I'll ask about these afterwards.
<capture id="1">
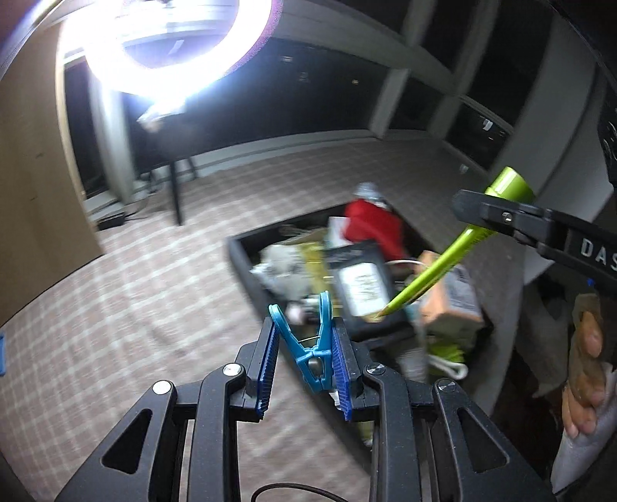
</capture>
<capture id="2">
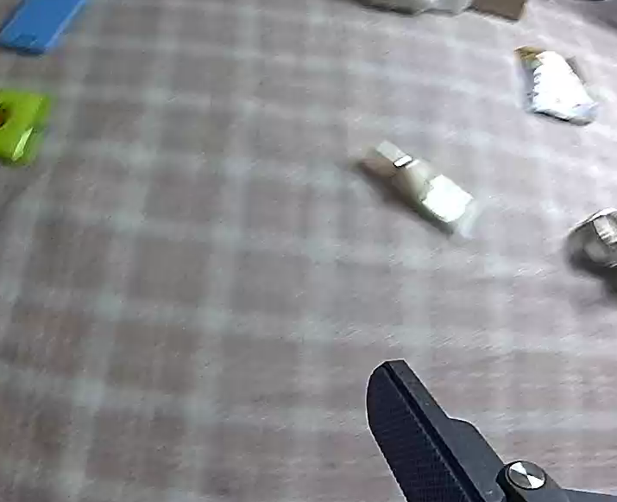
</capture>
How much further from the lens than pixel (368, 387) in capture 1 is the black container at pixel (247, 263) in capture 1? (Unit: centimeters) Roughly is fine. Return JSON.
{"estimate_cm": 22}
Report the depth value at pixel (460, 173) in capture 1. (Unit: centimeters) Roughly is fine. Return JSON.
{"estimate_cm": 93}
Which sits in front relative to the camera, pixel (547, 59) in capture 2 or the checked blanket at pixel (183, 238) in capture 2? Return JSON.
{"estimate": "checked blanket at pixel (183, 238) in capture 2"}
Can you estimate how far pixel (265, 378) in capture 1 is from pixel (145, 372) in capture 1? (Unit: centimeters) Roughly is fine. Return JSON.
{"estimate_cm": 25}
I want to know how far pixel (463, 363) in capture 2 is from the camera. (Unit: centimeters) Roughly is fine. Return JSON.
{"estimate_cm": 25}
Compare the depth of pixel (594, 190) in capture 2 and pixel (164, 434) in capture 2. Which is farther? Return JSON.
{"estimate": "pixel (594, 190) in capture 2"}
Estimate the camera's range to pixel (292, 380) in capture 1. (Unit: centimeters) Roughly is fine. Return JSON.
{"estimate_cm": 27}
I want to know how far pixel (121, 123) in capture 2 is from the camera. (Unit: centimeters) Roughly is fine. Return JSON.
{"estimate_cm": 25}
